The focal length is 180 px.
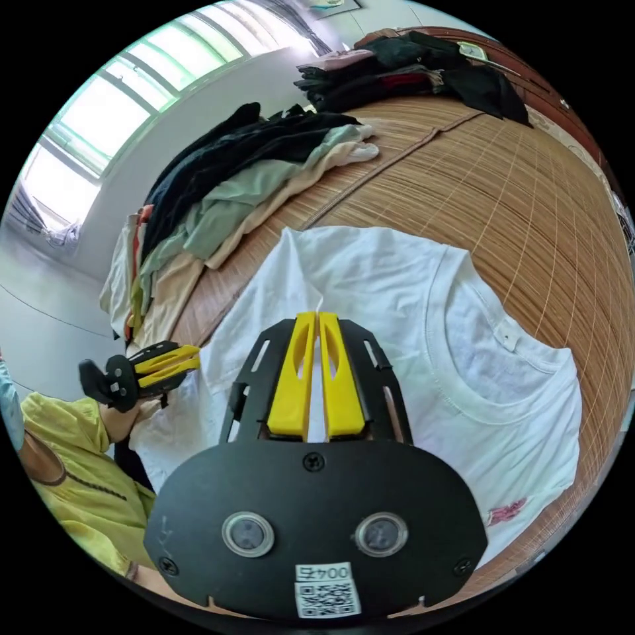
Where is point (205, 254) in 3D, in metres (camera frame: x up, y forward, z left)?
(0.136, 0.315, 0.226)

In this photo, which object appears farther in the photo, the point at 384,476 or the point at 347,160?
the point at 347,160

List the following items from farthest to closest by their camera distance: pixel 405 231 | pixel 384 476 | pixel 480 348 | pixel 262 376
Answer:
pixel 405 231, pixel 480 348, pixel 262 376, pixel 384 476

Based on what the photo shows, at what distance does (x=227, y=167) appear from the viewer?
0.265m

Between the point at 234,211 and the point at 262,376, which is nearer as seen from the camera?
the point at 262,376

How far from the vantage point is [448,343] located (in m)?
0.149

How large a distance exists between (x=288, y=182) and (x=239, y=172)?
0.106 metres

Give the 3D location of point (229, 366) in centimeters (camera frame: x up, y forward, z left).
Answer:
(-6.0, 22.8, 11.9)

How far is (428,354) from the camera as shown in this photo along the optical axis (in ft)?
0.508

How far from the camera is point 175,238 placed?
0.301 metres

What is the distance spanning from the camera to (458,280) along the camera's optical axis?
15.4 cm

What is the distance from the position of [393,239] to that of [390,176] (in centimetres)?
15.4

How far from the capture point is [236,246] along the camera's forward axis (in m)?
0.325

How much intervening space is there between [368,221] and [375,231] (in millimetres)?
34

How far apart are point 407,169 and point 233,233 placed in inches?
13.52

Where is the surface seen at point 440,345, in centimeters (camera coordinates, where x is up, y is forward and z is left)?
(-2.2, 15.2, -11.6)

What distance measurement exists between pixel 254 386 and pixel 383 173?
35.4 centimetres

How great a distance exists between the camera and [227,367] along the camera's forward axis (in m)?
0.229

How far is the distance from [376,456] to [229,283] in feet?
1.059

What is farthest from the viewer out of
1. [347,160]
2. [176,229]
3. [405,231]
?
[176,229]

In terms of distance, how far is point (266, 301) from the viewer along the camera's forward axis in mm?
227

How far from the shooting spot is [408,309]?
0.172 meters

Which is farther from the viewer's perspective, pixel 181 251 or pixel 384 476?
pixel 181 251
